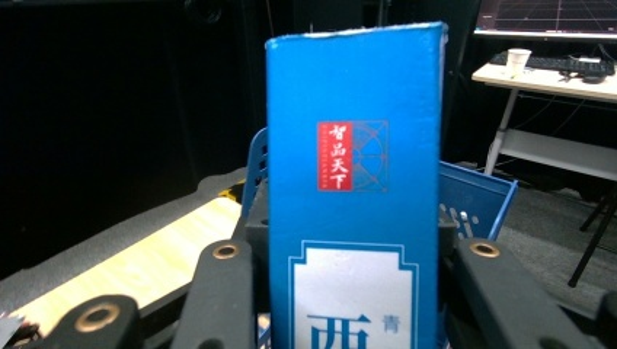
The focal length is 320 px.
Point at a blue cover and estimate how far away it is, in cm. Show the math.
Location: (354, 79)
Edge pixels: (269, 186), (437, 186)
Size in pixels = 437 - 269 = 168 px
Actual size ≈ 3.4 cm
Depth = focal length · actual size / size in pixels = 320 · 3.4 / 168 = 6.5 cm
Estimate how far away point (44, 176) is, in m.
1.17
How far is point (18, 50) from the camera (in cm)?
99.1
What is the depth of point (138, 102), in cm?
132.3
